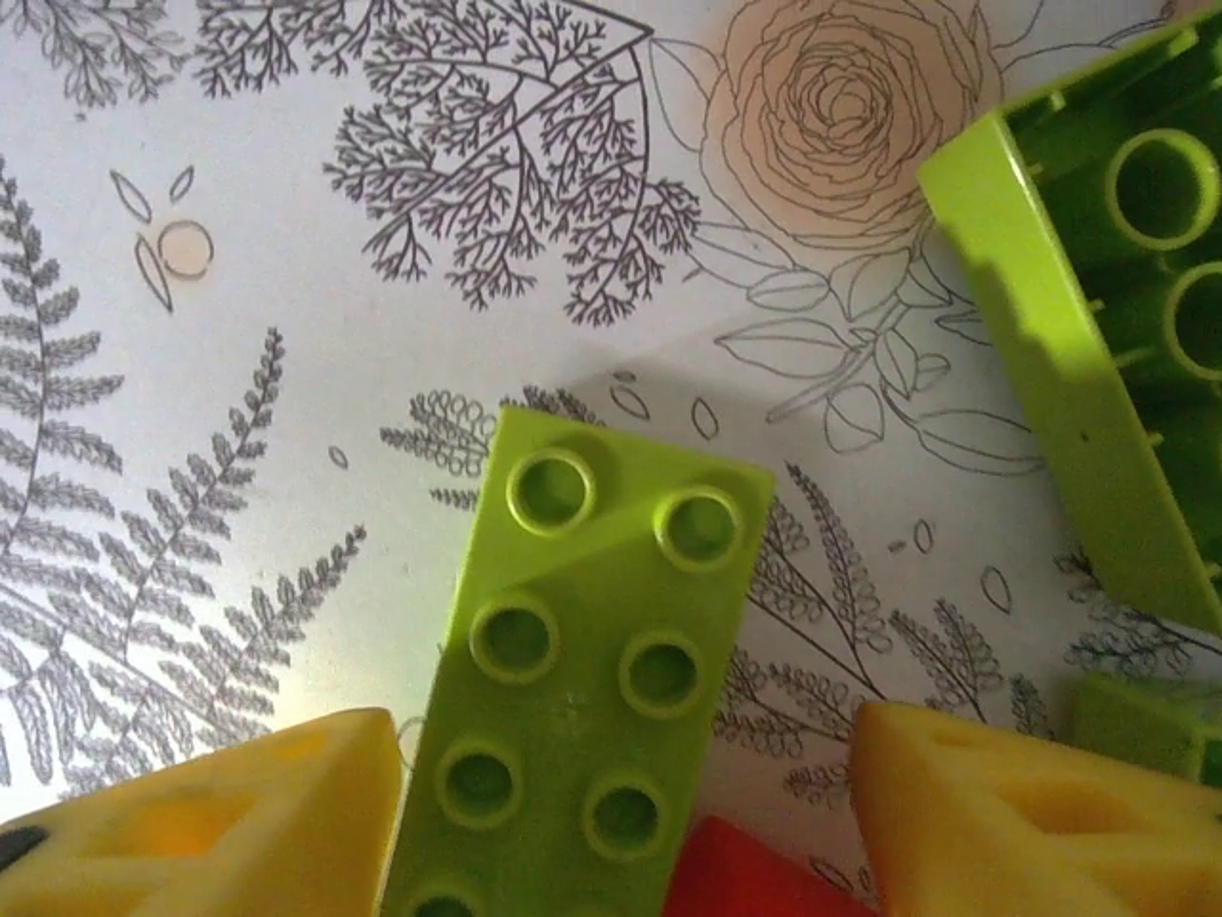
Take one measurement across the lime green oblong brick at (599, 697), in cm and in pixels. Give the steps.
Physical size ≈ 3.1 cm
Edge pixels: (440, 658), (711, 726)
Size in pixels = √((711 − 440)² + (726 − 658)²) = 279 px
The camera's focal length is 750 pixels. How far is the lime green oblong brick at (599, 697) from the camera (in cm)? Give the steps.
Depth = focal length × physical size ÷ size in pixels = 750 × 3.1 ÷ 279 = 8.3 cm
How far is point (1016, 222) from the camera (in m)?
0.082
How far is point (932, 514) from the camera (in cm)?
10.3
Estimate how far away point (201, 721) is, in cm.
9.9
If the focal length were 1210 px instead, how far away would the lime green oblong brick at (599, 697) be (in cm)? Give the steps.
Depth = focal length × physical size ÷ size in pixels = 1210 × 3.1 ÷ 279 = 13.4 cm
